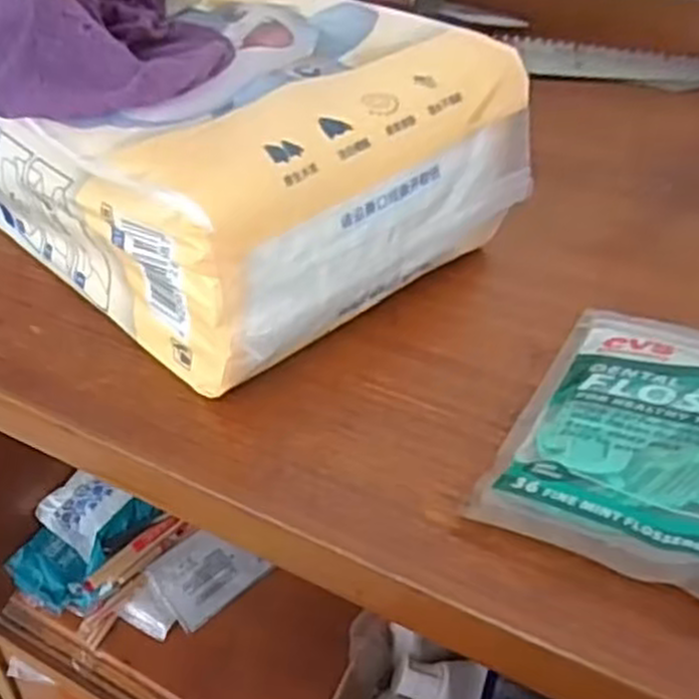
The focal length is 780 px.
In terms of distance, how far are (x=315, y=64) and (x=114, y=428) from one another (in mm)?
155

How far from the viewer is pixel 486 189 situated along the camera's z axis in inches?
13.75

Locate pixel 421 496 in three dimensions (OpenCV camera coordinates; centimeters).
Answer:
(2.2, 5.0, 26.7)

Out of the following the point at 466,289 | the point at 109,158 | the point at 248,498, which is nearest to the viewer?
the point at 248,498

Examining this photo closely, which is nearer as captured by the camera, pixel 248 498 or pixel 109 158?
pixel 248 498

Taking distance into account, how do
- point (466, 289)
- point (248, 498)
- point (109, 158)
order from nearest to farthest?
point (248, 498) < point (109, 158) < point (466, 289)

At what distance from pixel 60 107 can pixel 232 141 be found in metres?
0.074

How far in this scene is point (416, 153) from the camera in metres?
0.310

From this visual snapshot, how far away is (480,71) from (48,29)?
160 millimetres

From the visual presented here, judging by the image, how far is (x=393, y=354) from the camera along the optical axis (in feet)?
1.065

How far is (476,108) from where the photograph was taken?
330 millimetres

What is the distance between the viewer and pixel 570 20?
0.573m

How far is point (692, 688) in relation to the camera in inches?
8.69

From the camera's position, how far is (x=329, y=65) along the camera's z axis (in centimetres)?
32.7

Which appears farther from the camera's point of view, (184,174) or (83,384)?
(83,384)

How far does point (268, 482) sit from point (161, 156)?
0.119 meters

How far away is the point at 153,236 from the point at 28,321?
0.326 ft

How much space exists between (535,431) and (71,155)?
192mm

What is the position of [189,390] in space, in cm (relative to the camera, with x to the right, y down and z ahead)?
(-6.2, 1.6, 30.1)

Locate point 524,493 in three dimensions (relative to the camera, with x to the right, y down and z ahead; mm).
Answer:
(52, 47, 258)

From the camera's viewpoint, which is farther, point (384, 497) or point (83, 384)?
point (83, 384)

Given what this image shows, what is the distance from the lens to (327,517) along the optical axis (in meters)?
0.255

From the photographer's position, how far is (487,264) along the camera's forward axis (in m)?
0.384
